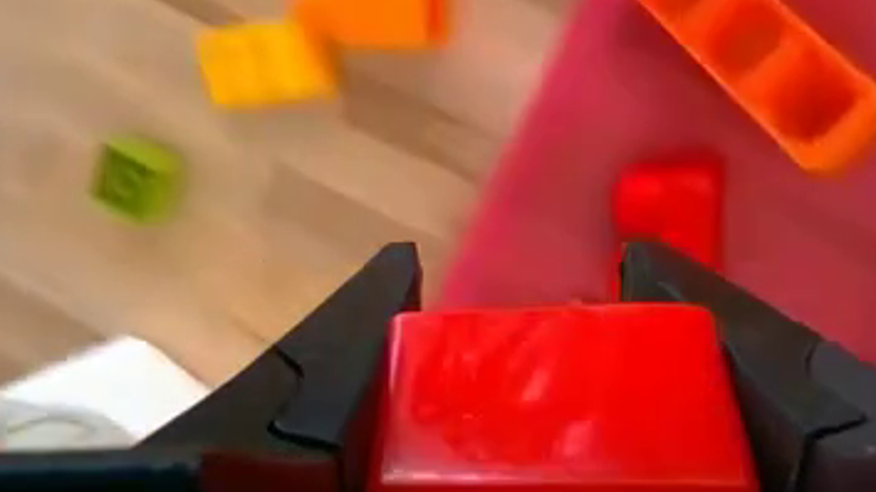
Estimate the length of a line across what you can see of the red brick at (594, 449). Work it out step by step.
Real size ≈ 3.2 cm
Edges: (377, 449), (748, 449)
Size in the image = 748 - 377 = 371 px
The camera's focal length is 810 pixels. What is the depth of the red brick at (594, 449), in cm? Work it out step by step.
Depth = focal length × real size / size in the image = 810 × 3.2 / 371 = 7.0 cm
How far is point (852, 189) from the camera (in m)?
0.306
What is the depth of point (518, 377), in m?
0.072
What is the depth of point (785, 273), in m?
0.320
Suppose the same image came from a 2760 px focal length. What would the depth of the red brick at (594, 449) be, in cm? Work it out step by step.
Depth = focal length × real size / size in the image = 2760 × 3.2 / 371 = 23.8 cm
